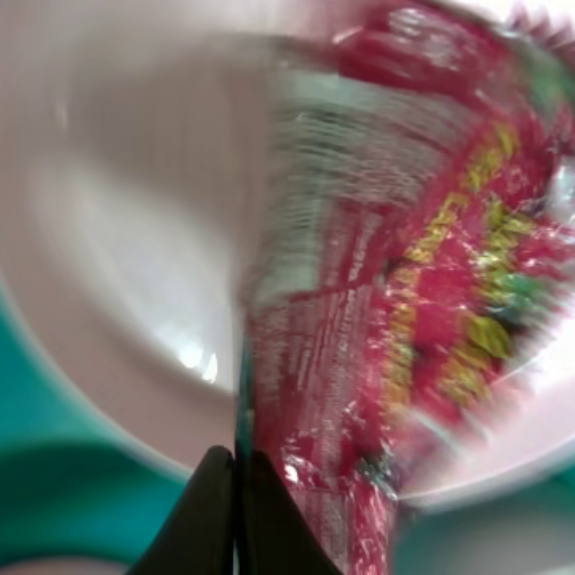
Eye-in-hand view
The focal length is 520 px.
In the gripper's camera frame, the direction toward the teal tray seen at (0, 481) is down.
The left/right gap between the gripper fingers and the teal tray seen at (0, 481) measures 3 inches left.
